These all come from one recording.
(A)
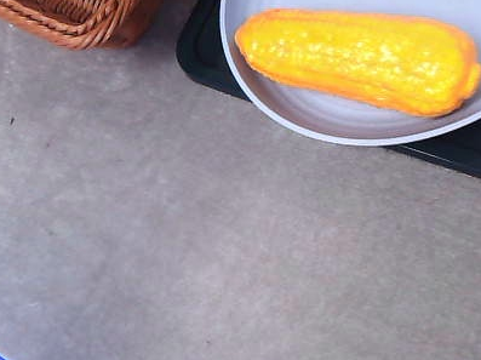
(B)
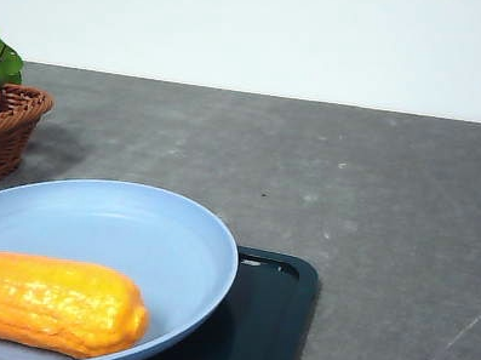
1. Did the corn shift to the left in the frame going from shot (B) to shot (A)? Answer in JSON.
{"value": "no"}
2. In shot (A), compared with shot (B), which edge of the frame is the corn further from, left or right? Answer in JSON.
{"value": "left"}
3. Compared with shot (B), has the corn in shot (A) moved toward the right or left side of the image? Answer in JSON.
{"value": "right"}
